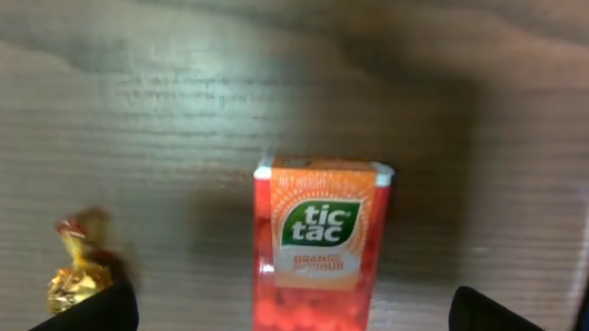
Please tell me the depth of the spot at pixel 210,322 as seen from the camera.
12.4 centimetres
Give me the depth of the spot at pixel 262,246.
10.9 centimetres
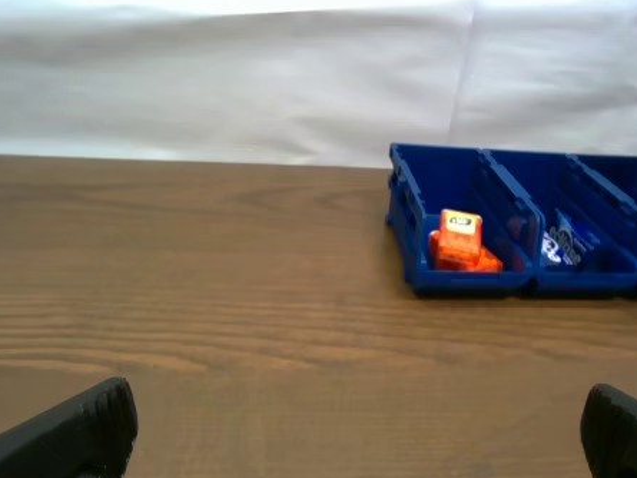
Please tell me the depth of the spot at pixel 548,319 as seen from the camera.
37.2 centimetres
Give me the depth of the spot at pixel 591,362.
33.3 centimetres
